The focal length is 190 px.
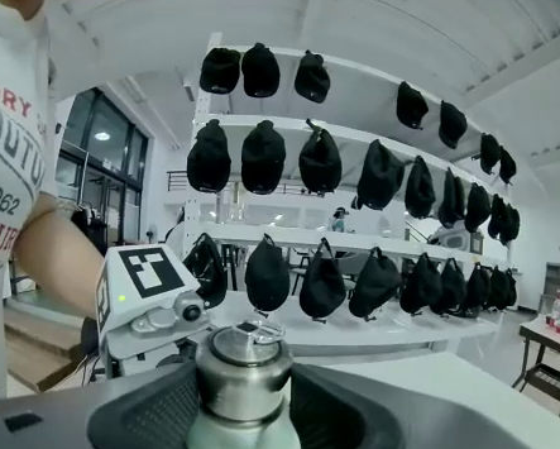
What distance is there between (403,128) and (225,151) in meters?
1.262

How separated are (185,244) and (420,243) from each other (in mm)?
930

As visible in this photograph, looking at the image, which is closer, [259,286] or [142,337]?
[142,337]

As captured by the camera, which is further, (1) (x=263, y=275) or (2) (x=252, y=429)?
(1) (x=263, y=275)

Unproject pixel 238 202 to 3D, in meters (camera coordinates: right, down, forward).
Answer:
(-0.141, -0.076, 0.655)

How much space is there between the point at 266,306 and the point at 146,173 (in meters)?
6.253

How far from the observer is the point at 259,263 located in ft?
1.817

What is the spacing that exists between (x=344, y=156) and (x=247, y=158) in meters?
0.505

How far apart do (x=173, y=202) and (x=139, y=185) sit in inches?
52.66

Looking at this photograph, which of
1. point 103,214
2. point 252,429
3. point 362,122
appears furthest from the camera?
point 103,214

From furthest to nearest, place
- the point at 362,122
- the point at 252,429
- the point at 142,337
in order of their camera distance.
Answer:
1. the point at 362,122
2. the point at 142,337
3. the point at 252,429

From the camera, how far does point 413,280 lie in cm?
67.6

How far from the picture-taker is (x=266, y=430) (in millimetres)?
73

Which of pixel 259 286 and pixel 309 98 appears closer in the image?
pixel 259 286

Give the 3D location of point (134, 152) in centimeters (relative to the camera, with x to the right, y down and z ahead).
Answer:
(-406.6, -232.5, 462.9)

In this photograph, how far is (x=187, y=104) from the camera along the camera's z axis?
4.336m

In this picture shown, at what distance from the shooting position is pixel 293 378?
8.5cm

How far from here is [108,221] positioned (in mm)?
3472

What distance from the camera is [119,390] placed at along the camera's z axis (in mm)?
40

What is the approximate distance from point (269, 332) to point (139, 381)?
0.242 feet

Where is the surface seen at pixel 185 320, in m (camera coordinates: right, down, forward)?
(-0.080, 0.080, 0.136)

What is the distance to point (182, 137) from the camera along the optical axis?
5.698 m

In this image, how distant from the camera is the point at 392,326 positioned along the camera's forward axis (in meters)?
0.738
